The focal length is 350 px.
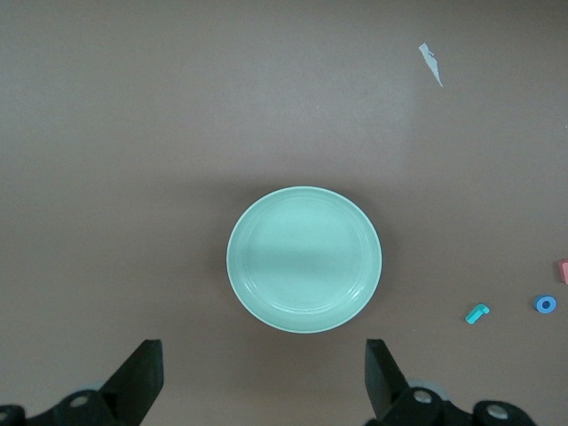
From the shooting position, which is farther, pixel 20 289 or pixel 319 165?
pixel 20 289

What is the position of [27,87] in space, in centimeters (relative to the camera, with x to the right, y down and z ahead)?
(-32.9, -16.4, 43.2)

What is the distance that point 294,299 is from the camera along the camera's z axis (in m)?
0.472

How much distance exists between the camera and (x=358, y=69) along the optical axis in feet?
1.347

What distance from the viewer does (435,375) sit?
49.4 cm

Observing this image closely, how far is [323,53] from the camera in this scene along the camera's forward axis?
0.409 meters

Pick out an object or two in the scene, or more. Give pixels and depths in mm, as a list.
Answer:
- green plate [304,260]: 461 mm

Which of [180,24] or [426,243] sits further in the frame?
[426,243]

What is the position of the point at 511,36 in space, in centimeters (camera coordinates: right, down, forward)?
(26.1, -20.9, 39.5)

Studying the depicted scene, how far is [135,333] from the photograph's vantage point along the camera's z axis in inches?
19.68

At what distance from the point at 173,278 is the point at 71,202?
0.559 ft

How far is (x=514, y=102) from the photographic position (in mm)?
411

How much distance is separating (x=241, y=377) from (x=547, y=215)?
0.473m

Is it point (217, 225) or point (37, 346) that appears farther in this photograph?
point (37, 346)

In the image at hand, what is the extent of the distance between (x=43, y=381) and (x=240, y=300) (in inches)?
13.90

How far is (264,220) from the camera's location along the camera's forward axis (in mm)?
446

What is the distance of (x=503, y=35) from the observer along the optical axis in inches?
15.58

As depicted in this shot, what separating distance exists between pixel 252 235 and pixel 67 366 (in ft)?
1.174
